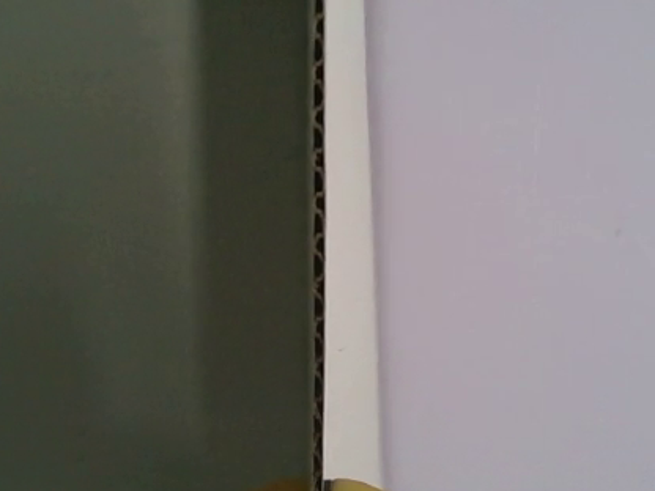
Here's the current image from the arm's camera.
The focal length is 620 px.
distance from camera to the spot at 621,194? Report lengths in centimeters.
42.2 centimeters.
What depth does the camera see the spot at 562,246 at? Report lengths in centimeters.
44.3 centimeters.
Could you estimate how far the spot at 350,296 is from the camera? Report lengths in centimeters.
44.1 centimeters.
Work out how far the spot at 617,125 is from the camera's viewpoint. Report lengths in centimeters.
41.4 centimeters.
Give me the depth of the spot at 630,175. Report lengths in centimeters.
41.7 centimeters.
